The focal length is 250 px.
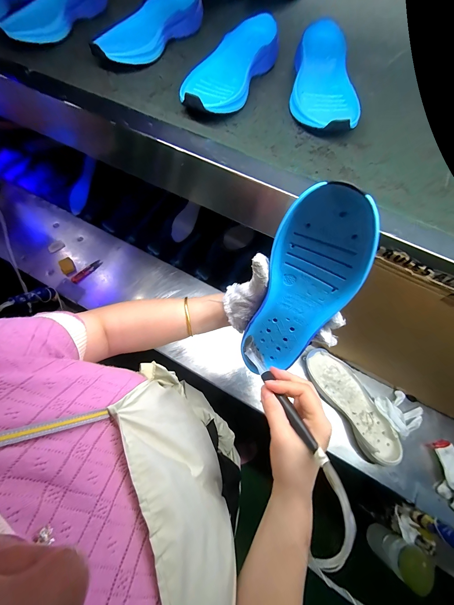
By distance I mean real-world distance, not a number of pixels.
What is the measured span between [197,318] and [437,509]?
688 mm

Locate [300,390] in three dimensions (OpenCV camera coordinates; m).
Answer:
(0.081, 0.097, 0.274)

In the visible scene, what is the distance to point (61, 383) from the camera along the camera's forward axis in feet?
0.681

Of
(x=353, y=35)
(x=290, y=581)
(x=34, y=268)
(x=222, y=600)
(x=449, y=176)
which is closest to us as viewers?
(x=222, y=600)

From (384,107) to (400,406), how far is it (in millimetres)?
633

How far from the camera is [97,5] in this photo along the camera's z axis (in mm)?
500

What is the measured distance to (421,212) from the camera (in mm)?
316

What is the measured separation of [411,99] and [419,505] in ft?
2.638

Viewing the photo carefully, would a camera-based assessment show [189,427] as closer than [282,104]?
Yes

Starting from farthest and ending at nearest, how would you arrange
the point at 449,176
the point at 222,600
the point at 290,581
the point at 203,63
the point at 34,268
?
the point at 34,268, the point at 203,63, the point at 449,176, the point at 290,581, the point at 222,600

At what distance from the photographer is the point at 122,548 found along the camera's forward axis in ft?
0.568

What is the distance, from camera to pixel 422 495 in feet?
1.808

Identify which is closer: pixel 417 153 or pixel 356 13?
pixel 417 153

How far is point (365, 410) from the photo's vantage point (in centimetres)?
59.5

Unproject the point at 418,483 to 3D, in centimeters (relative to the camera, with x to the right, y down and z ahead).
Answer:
(43.4, 41.0, 55.9)

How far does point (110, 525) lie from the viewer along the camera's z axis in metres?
0.177

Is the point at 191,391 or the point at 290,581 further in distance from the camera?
the point at 191,391

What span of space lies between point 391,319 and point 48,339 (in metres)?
0.671

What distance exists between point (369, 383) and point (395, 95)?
23.74 inches

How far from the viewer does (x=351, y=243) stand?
0.226 metres

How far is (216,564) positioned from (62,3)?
35.12 inches

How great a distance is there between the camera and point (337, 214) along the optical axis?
21.4 centimetres

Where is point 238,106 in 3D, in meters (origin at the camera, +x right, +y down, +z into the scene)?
(0.018, -0.304, 0.383)
